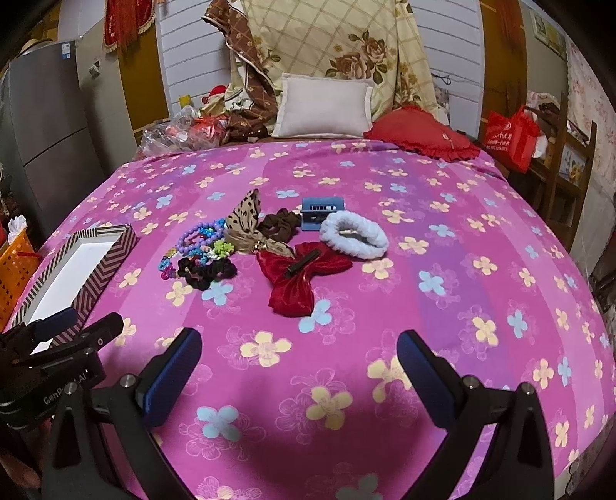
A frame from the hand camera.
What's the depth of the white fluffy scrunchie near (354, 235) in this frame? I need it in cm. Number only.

27.7

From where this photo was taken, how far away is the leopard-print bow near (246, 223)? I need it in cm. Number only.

29.3

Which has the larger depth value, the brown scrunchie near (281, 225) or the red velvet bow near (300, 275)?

brown scrunchie

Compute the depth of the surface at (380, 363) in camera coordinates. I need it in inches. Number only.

7.3

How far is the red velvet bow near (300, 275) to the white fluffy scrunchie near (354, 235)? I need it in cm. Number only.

8.7

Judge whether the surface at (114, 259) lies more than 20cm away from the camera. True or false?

true

